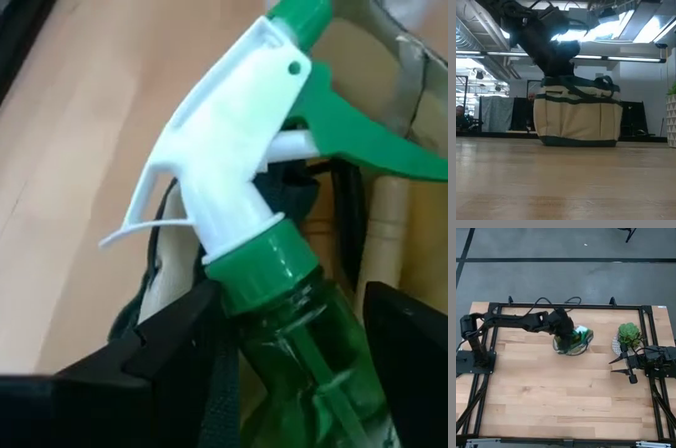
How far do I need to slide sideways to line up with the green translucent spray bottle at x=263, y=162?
Left by 0.7 centimetres.
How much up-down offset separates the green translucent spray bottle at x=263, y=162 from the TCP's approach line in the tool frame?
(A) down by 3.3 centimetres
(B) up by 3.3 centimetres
B
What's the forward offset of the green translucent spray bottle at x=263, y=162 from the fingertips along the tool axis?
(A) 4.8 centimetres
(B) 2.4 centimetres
B
